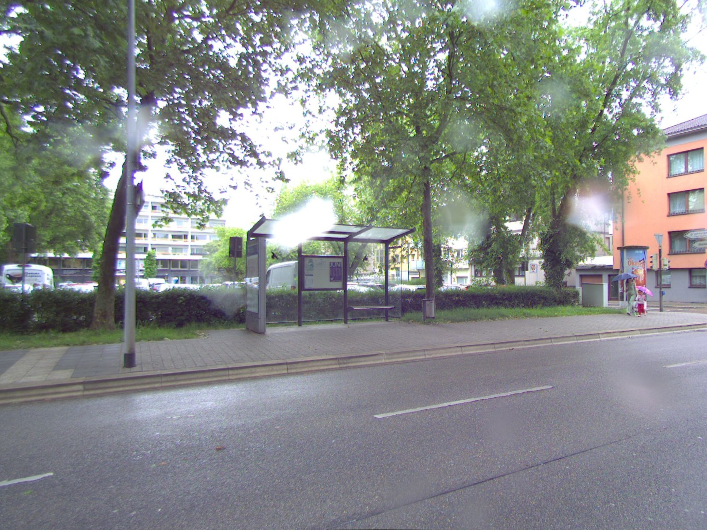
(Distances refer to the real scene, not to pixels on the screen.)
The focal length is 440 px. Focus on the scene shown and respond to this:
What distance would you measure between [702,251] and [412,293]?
82.6 feet

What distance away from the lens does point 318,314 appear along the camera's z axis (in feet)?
50.2

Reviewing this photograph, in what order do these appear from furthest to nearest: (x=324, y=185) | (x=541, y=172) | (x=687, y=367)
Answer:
(x=324, y=185) → (x=541, y=172) → (x=687, y=367)

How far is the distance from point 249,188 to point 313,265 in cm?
334

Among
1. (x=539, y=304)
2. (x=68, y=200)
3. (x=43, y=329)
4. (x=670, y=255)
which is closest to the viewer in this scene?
(x=43, y=329)

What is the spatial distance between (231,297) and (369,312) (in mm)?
5014

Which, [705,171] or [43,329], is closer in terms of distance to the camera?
[43,329]

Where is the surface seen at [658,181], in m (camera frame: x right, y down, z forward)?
(23.06, -6.10, 31.44)

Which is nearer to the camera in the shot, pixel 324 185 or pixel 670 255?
pixel 670 255

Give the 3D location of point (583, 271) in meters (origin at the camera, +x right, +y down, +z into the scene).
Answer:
(20.50, 0.55, 37.52)

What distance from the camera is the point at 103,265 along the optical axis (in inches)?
447

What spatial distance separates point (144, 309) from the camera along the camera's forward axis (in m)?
12.8

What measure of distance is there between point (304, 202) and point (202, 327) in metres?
31.9

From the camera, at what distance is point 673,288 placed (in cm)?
3069

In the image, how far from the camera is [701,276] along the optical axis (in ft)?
95.9

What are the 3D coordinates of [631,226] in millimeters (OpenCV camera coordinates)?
(22105, -2921, 33166)

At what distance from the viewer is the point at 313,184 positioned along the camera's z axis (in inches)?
1626

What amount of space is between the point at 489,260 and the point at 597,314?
1041 centimetres

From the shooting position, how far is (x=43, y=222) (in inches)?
2012

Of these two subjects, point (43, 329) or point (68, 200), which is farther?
point (68, 200)

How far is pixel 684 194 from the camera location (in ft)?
99.1

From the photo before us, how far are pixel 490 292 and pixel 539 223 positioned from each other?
8206mm

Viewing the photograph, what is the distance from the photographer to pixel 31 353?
26.6 feet
